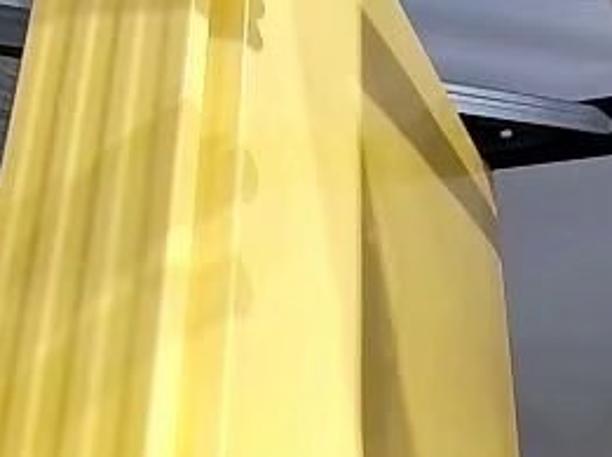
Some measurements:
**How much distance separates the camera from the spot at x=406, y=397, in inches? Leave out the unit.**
11.6

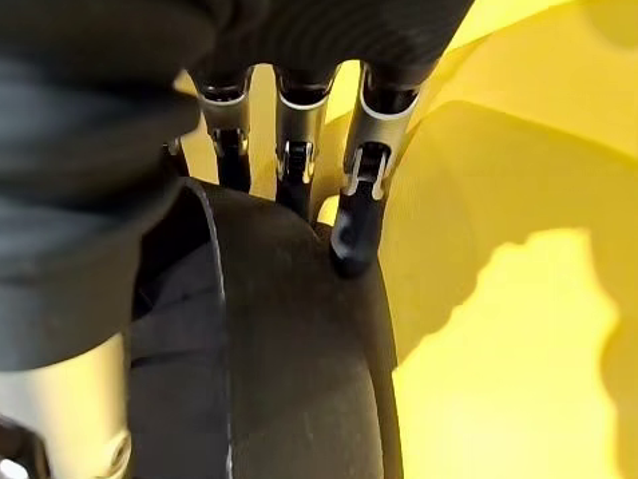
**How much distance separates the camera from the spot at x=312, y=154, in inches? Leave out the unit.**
6.1

